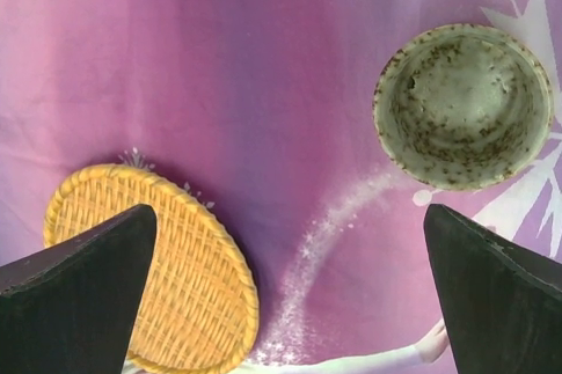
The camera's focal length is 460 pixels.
Q: Which side of the woven disc do I nudge, right or left, so it ends up farther from the middle of the image?
A: Right.
Q: Which way should the camera turn, left or right, for the speckled bowl at (464, 96) to still be visible after whatever is at the centre of the current view has left the frame?
A: Right.
Q: Nudging the woven disc so it sits further from the image's vertical centre line means moving it which way, left or right?
A: Left.
Q: Pushed sideways the long way to the frame's border, which border does the speckled bowl at (464, 96) hit, left or right?
A: Left.
